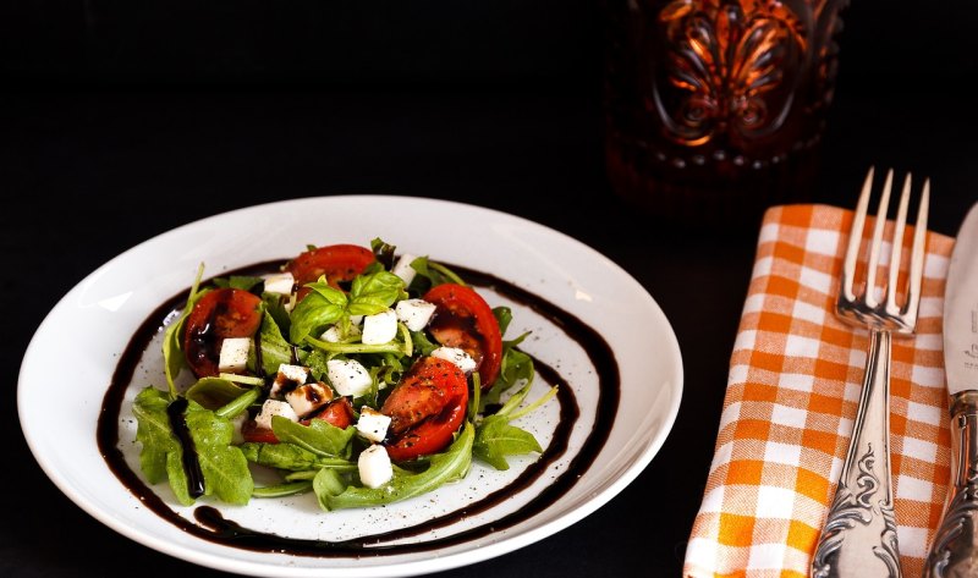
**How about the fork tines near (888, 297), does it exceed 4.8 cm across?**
No

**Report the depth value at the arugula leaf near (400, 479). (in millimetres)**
586

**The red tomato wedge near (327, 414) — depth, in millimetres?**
602

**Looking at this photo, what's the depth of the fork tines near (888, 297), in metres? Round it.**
0.68

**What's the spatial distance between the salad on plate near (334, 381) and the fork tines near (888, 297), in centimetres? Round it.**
22

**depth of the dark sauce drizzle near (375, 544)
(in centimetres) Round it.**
57

